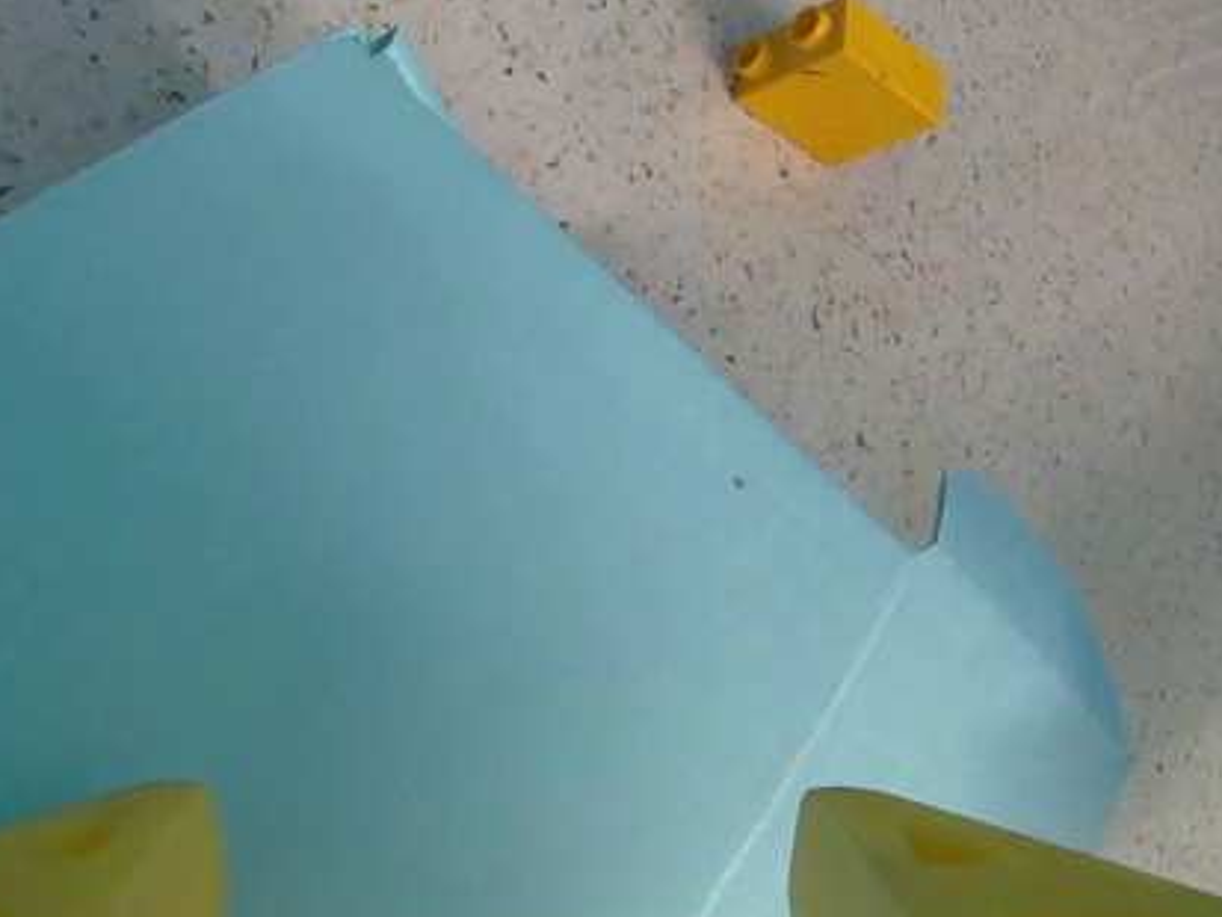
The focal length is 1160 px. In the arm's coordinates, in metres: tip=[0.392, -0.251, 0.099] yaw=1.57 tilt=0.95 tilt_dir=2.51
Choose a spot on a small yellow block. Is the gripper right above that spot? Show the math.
Small yellow block: pixel (832, 81)
Where the gripper would land: (377, 825)
Offset right in the image ≈ 0.141 m
Offset up in the image ≈ 0.147 m
Image right, in the arm's axes = (cos(yaw), sin(yaw)) = (cos(1.57), sin(1.57)) = (0.001, 1.000)
Image up, in the arm's axes = (-sin(yaw), cos(yaw)) = (-1.000, 0.001)
Move = offset right × image right + offset up × image up = 0.141 × (0.001, 1.000) + 0.147 × (-1.000, 0.001) = (-0.147, 0.141) m
Goal = tip + move = (0.392, -0.251) + (-0.147, 0.141) = (0.245, -0.110) m
Length of the move = √((-0.147)² + 0.141²) = 0.204 m
Lined up (within 0.02 m)? 0.204 ≥ 0.02, so no
